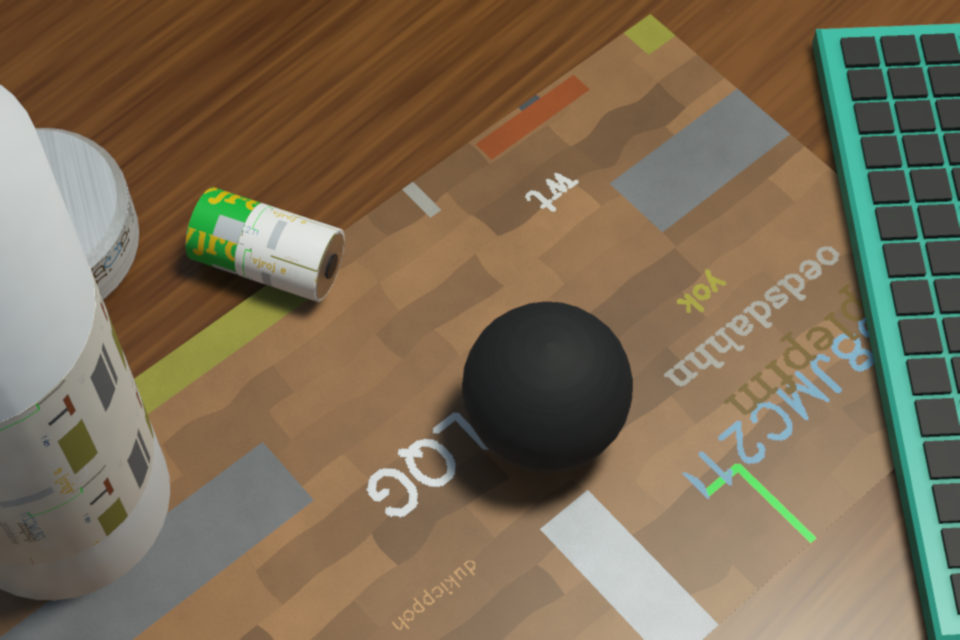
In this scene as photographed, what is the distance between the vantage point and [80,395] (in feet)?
1.776

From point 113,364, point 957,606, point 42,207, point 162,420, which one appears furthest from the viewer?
point 162,420

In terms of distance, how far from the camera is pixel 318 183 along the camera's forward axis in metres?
0.748

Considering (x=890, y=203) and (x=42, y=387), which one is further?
(x=890, y=203)

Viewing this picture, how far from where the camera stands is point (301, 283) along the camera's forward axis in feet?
2.284

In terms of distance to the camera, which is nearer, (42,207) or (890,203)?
(42,207)

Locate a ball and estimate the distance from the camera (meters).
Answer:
(547, 387), 0.625 meters

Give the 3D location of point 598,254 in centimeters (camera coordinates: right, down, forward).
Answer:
(5.3, -2.9, 73.0)

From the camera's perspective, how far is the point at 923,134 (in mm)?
743

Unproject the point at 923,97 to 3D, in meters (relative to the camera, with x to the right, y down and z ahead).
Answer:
(0.205, -0.103, 0.756)

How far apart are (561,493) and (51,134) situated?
0.895 feet

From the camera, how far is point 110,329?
22.22 inches

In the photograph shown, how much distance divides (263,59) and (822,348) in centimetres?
29.6

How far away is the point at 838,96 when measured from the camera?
757 millimetres

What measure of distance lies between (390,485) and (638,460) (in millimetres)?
104

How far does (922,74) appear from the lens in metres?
0.759

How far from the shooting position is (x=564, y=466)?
0.646 metres

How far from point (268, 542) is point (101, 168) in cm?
18.0
